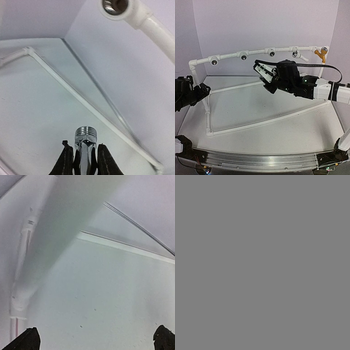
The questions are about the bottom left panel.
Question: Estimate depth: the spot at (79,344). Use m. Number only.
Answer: 0.303

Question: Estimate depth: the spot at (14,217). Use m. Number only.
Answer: 0.347

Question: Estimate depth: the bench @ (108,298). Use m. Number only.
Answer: 0.387

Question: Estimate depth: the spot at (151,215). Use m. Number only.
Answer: 0.578

